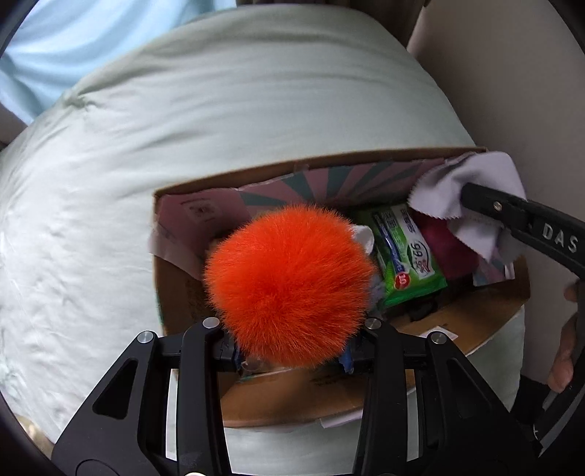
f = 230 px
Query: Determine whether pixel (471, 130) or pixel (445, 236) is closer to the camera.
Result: pixel (445, 236)
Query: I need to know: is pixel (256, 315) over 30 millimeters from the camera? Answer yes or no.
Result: Yes
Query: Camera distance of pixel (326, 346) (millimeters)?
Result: 62
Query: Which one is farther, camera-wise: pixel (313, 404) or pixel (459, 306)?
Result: pixel (459, 306)
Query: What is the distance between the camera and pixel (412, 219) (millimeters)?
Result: 211
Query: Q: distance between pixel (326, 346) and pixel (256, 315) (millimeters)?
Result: 24
